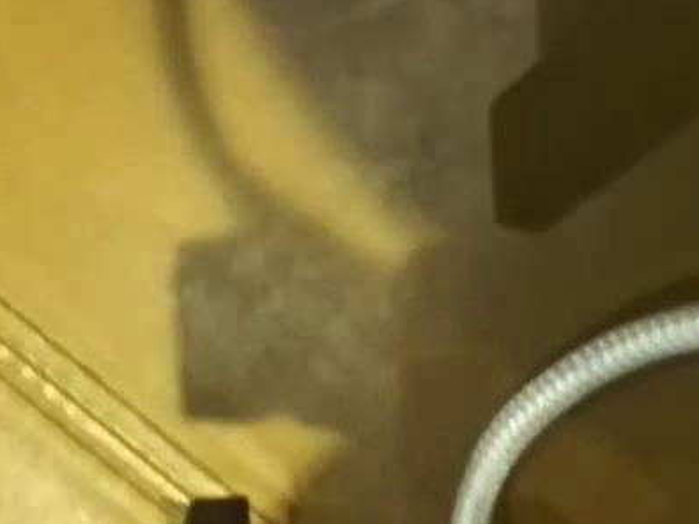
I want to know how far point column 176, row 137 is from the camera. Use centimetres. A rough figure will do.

Depth: 21 centimetres.

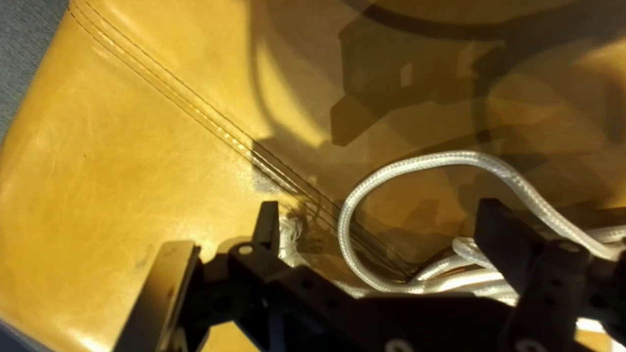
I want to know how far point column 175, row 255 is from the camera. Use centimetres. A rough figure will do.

Depth: 11 centimetres.

